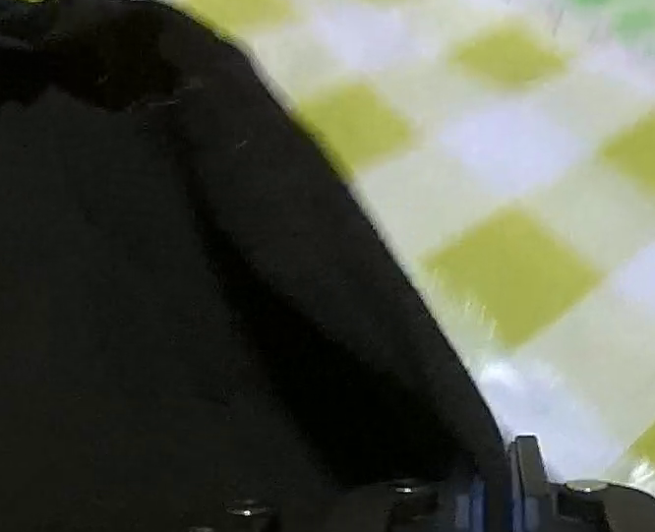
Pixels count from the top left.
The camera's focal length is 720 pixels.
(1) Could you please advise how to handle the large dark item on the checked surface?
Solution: Grip it gently by an edge and lift slowly so it doesn't bunch up or snag.
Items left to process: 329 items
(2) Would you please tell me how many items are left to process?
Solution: There are 329 items left to process.
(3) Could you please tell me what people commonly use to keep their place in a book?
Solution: A bookmark
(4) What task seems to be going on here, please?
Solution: Handling a piece of cloth, perhaps folding it
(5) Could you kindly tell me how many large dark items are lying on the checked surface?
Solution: Just one
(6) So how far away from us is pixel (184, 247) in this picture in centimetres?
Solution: Approximately 23.6 cm.
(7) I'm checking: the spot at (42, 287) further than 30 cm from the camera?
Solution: No.
